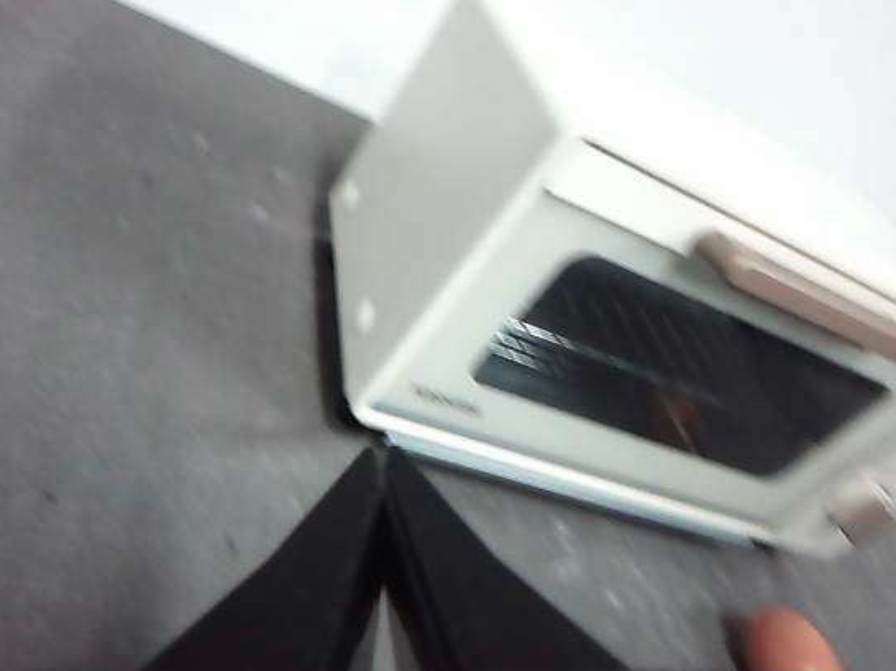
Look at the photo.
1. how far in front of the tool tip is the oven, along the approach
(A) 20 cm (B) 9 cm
(A) 20 cm
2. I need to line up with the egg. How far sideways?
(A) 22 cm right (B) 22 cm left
(A) 22 cm right
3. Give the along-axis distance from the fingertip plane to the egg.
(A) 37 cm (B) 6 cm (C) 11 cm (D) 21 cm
(D) 21 cm
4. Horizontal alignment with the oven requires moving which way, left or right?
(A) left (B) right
(B) right
